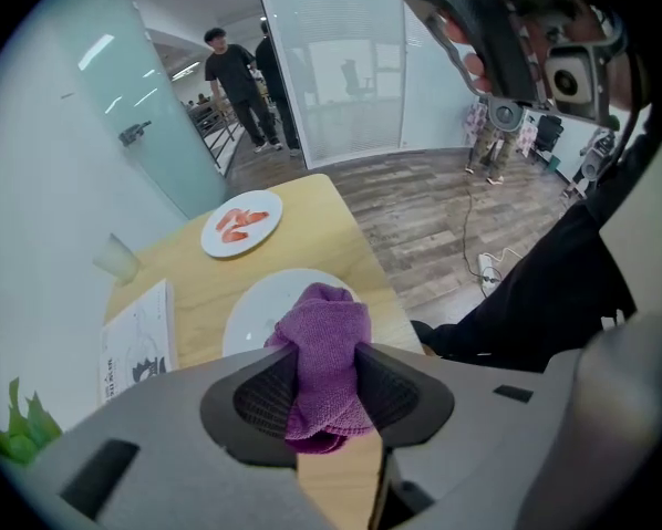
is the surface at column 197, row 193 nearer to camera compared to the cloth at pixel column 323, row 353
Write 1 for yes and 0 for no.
0
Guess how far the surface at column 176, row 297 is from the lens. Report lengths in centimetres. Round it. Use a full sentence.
The surface at column 176, row 297 lies at roughly 20 centimeters from the camera.
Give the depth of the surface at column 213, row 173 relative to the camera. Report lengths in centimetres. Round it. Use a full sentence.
By my estimate, the surface at column 213, row 173 is 124 centimeters from the camera.
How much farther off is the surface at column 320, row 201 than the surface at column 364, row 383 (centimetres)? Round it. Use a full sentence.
Subtracting the depth of the surface at column 364, row 383 from that of the surface at column 320, row 201 gives 18 centimeters.
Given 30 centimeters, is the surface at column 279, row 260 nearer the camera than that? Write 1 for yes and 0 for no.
1
